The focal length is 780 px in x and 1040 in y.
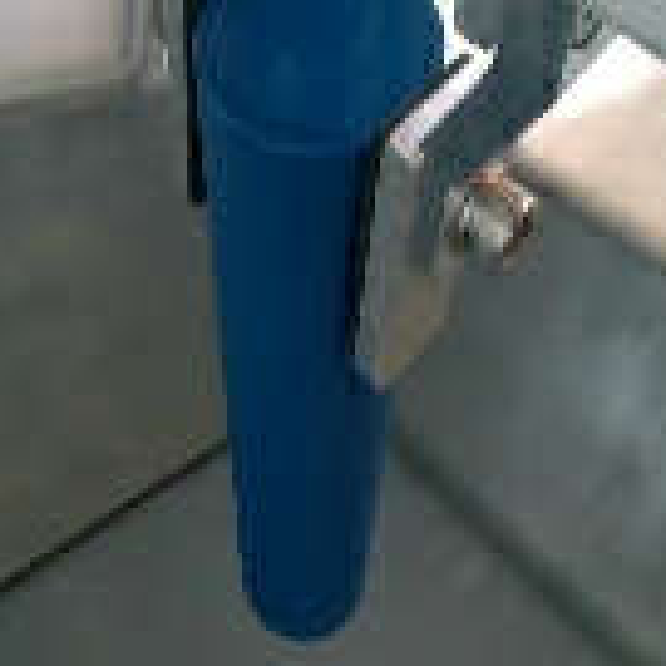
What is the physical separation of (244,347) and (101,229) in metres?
0.413

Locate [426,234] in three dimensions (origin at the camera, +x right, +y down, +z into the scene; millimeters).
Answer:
(13, -10, 114)

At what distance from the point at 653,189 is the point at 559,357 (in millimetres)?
158

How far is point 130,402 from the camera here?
1.737 feet

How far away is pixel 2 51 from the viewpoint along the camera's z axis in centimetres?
93.1

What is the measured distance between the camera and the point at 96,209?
1.727ft

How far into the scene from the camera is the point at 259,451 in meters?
0.162

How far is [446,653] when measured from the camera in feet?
1.689

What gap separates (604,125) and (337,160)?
25.07 inches

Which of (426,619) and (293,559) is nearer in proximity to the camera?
(293,559)

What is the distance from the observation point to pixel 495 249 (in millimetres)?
112

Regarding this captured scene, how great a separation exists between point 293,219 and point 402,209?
0.019 meters

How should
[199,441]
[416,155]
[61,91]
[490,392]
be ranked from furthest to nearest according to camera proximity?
[61,91] → [490,392] → [199,441] → [416,155]

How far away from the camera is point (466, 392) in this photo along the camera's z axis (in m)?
0.632

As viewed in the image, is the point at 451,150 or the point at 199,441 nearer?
the point at 451,150

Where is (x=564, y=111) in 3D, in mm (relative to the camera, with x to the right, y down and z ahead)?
(200, -144, 708)

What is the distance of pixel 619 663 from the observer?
55.0 cm

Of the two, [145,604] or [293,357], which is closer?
[293,357]

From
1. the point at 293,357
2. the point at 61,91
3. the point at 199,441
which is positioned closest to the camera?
the point at 293,357

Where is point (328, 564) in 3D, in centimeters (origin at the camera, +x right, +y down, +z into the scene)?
(-0.1, 4.3, 18.8)

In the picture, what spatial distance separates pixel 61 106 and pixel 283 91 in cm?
93.9

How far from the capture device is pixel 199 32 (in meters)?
0.125

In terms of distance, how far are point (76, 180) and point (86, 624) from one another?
22.3cm
